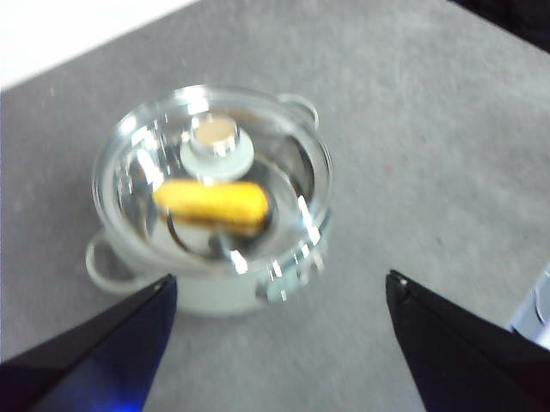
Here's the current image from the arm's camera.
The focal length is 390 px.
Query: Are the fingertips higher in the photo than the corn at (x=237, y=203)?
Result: No.
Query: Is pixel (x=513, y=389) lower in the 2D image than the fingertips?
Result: Yes.
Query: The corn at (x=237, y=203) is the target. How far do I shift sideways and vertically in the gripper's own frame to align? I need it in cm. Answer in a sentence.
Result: In gripper coordinates, pointing the fingers straight at the corn at (x=237, y=203) calls for a shift of 5.1 cm to the left and 8.4 cm down.
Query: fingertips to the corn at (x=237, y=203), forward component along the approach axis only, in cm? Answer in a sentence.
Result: The forward distance from the fingertips along the tool axis to the corn at (x=237, y=203) is 31.0 cm.
